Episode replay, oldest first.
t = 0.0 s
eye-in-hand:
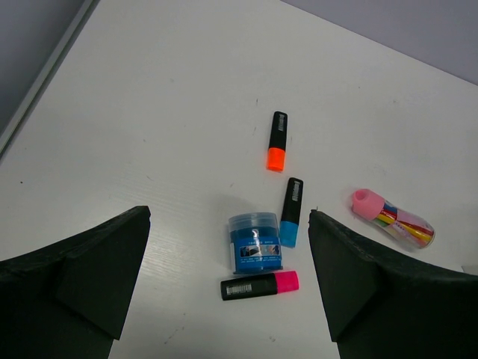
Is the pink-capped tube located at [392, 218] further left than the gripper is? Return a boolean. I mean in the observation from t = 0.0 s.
false
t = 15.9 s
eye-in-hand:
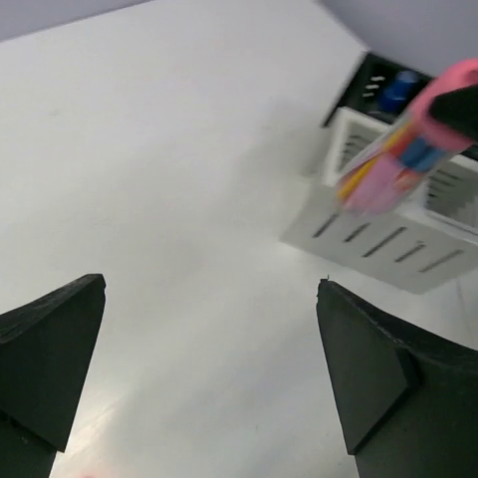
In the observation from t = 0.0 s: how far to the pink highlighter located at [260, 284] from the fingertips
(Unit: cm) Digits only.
25.9
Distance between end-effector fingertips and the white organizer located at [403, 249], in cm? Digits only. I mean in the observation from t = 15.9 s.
32.4
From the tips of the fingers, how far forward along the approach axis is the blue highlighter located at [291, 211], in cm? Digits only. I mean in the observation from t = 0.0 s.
15.6
